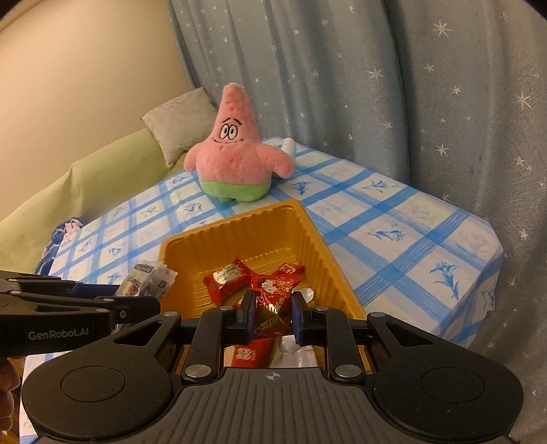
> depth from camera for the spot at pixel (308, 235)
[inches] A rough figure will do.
12 in
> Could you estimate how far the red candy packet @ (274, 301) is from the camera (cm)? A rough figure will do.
13 cm
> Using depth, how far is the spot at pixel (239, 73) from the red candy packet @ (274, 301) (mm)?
1096 mm
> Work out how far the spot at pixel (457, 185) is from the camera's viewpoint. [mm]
426 mm
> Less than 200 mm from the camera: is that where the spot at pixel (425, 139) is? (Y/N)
N
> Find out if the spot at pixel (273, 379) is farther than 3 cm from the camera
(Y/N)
Y
